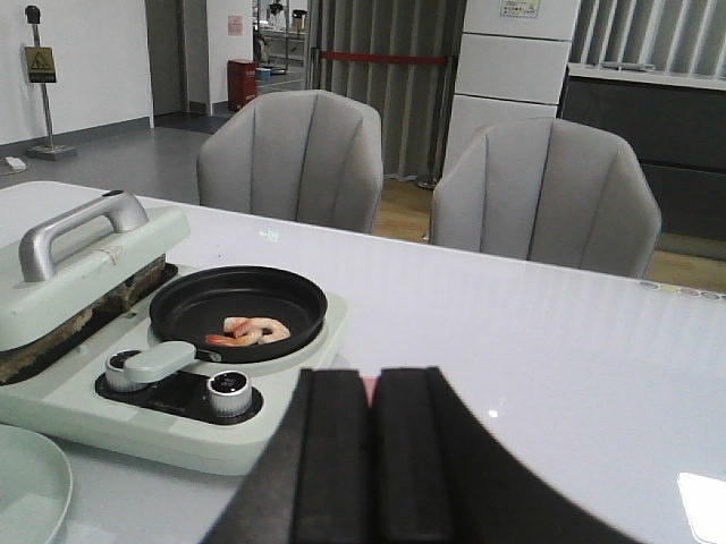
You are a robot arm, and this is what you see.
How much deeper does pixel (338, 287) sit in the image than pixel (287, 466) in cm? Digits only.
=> 68.0
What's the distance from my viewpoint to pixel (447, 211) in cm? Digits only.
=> 125.0
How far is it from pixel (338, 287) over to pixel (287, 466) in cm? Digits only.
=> 68.0
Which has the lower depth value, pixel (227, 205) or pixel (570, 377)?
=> pixel (570, 377)
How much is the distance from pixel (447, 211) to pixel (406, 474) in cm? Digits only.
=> 119.1
